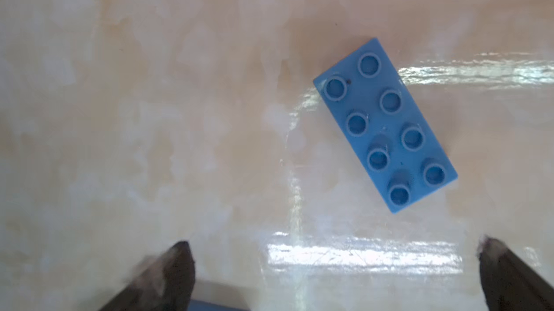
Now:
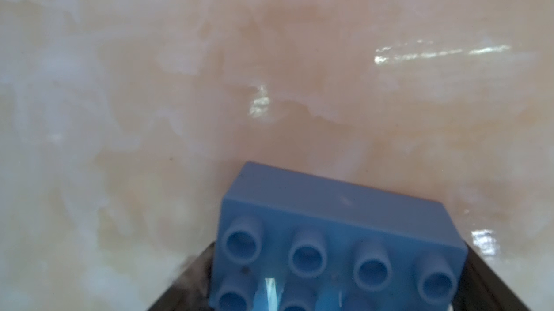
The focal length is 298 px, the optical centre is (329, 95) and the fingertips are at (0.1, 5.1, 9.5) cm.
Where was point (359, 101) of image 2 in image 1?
out of view
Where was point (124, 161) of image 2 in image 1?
[304, 25]
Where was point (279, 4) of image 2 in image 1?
out of view
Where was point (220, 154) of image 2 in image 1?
[369, 21]
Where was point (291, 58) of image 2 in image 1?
out of view
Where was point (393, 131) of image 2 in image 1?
[493, 4]
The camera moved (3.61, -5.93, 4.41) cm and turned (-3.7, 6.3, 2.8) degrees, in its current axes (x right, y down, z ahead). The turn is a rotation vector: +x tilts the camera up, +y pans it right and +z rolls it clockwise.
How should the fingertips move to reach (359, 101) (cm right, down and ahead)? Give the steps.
Match in image 1: out of view, so can't triangulate
Depth by eye ~ 8.8 cm
Right of the camera = (x - centre x) * depth / focal length = (359 - 329) * 8.8 / 298 = 0.9 cm
Down from the camera = (y - centre y) * depth / focal length = (101 - 95) * 8.8 / 298 = 0.2 cm
Offset = (right, down, depth) - fingertips = (0.9, 0.2, 8.8) - (0.1, 5.1, 9.5) = (0.8, -4.9, -0.7) cm
If I closed now, would that point be between the fingertips? no
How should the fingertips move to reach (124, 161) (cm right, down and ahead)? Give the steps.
Match in image 1: (304, 25)
Lens distortion: small
Without the rotation = (304, 25) rotated by (3.7, -6.3, -2.8) degrees = (266, 5)
Parallax in y = 5 - 161 = -156 px
Pixels from centre = 5 - 95 = -90 px
Depth = (focal length * move down - pixels from centre * move ahead) / parallax = (298 * (-5.93) - (-90) * 4.41) / (-156) = (-1767.14 - (-396.9)) / (-156) = -1370.24 / (-156) = 8.8 cm
Right of the camera ~ -6.1 cm
Down from the camera ~ 1.8 cm
Offset = (right, down, depth) - fingertips = (-6.1, 1.8, 8.8) - (0.1, 5.1, 9.5) = (-6.2, -3.3, -0.7) cm
If I closed now, would that point be between the fingertips? no
